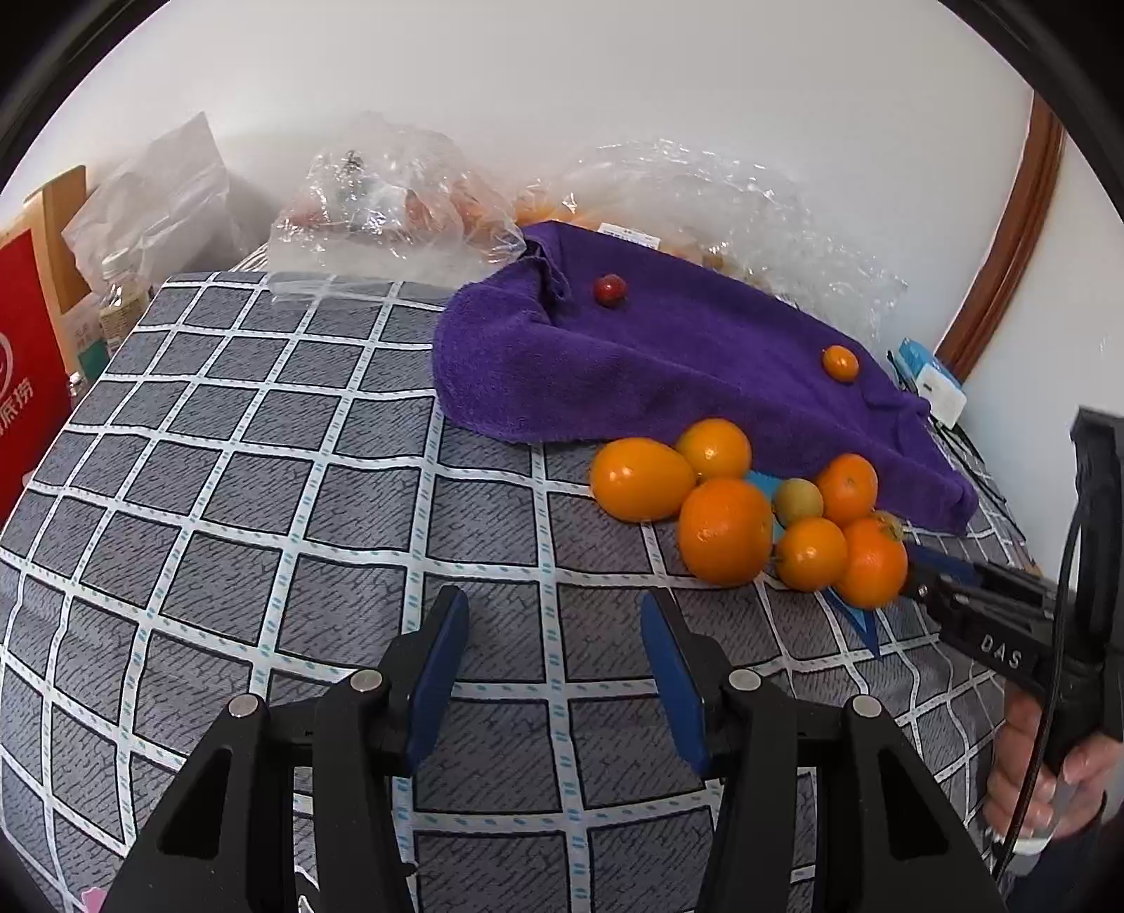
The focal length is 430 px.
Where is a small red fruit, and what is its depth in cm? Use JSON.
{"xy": [610, 290], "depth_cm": 26.5}
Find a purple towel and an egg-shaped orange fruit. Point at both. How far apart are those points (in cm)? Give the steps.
Purple towel: pixel (532, 362), depth ≈ 15.5 cm
Egg-shaped orange fruit: pixel (638, 480), depth ≈ 14.8 cm
Gap across the image ≈ 5.7 cm
Depth gap = 15.5 - 14.8 = 0.7 cm
Straight-line distance = √(gap across the image² + depth gap²) = √(5.7² + 0.7²) = 5.7 cm
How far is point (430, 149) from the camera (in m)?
0.258
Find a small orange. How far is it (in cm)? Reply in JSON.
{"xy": [728, 515], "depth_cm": 13.3}
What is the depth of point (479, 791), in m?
0.086
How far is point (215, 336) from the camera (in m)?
0.168
